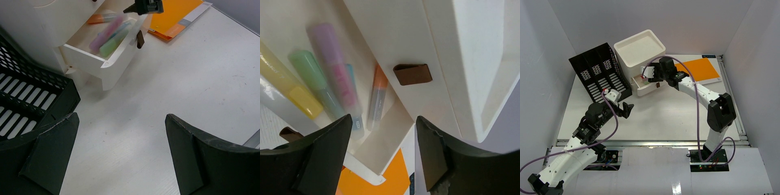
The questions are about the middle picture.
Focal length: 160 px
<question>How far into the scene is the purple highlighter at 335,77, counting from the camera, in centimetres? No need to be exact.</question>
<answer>20 cm</answer>
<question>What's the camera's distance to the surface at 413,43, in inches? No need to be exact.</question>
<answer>5 in</answer>
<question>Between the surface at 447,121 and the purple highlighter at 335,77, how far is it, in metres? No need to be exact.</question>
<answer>0.15 m</answer>
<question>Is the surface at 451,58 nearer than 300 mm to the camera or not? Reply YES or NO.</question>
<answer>YES</answer>
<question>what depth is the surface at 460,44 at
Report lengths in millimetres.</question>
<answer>112 mm</answer>
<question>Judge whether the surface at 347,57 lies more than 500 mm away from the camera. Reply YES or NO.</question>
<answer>NO</answer>
